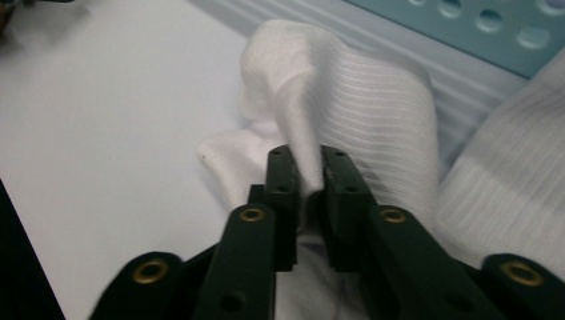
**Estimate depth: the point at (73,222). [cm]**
Roughly 16.9 centimetres from the viewpoint.

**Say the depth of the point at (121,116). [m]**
0.186 metres or so.

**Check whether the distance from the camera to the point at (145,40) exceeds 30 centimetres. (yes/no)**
no

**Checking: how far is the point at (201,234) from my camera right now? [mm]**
Maybe 141 millimetres.

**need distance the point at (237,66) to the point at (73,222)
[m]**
0.133 metres or so.

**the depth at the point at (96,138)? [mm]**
186 millimetres.

